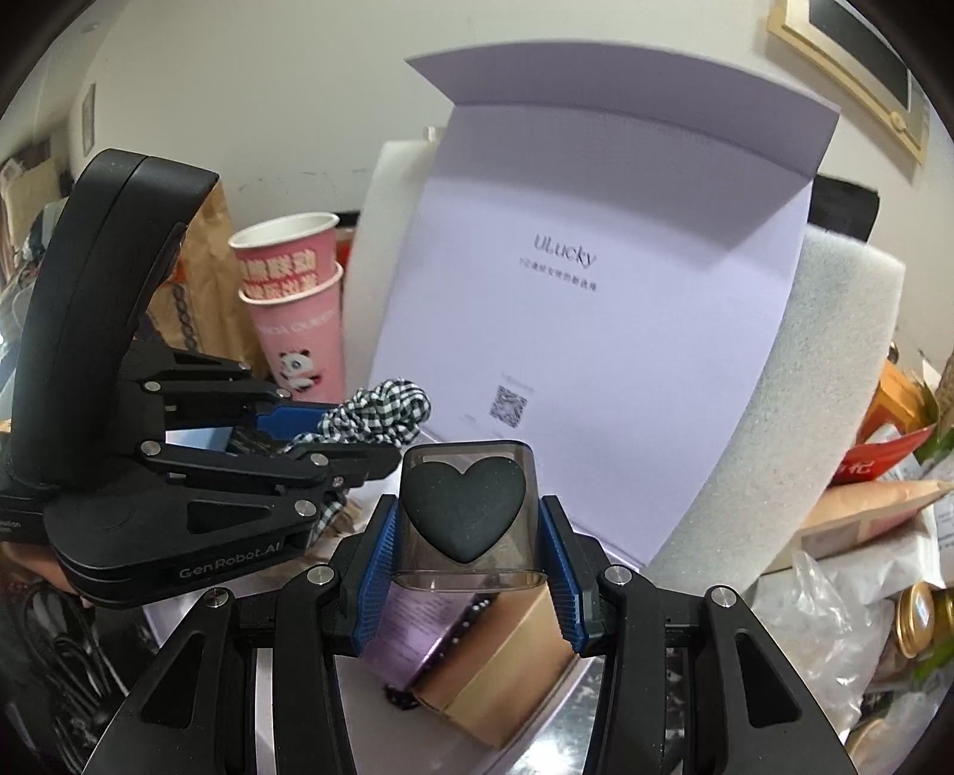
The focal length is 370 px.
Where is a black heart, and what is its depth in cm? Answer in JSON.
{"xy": [458, 512], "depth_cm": 9.7}
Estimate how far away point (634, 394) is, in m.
0.164
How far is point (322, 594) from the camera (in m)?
0.070
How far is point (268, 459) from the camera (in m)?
0.110
